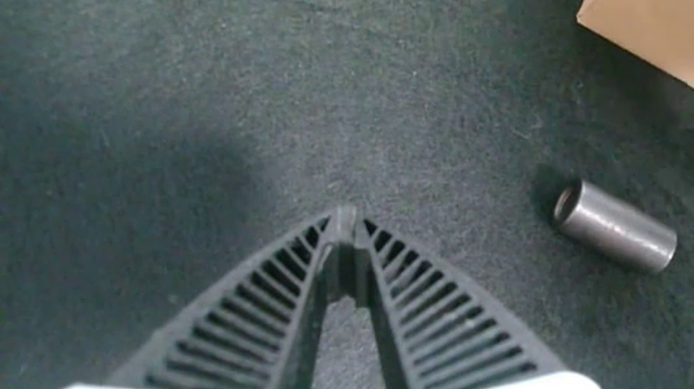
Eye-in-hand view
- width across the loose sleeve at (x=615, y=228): 16 millimeters
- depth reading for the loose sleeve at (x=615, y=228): 165 millimeters
